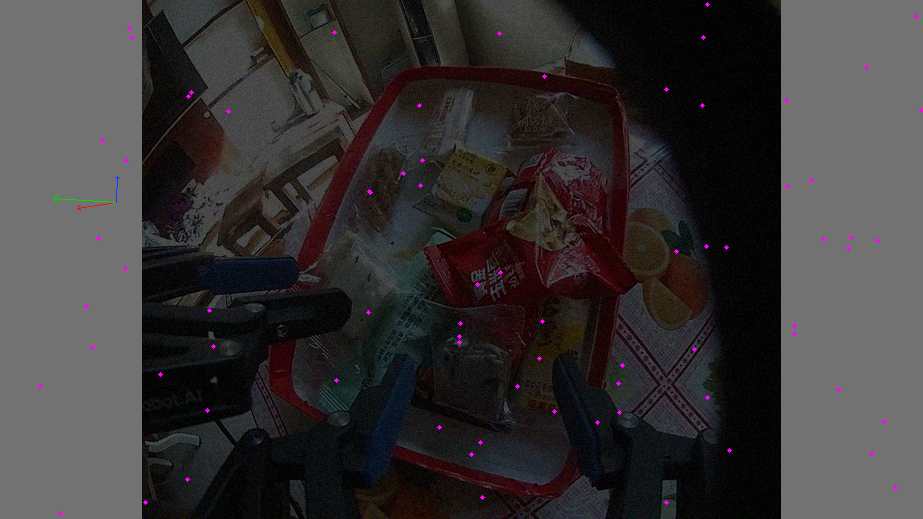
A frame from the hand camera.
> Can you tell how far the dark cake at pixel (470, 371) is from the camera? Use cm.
about 12.8 cm
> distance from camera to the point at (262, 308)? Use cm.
about 8.3 cm
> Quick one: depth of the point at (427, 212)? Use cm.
about 20.0 cm
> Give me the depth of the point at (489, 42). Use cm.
about 154.0 cm
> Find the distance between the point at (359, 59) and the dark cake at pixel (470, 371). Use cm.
about 195.7 cm
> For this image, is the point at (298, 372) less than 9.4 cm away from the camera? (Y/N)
N
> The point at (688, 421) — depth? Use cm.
about 13.4 cm
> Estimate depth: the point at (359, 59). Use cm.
about 148.3 cm
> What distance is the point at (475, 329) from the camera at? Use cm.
about 13.3 cm
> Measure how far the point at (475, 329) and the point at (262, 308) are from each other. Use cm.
about 8.8 cm
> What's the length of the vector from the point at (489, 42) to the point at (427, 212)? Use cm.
about 189.0 cm
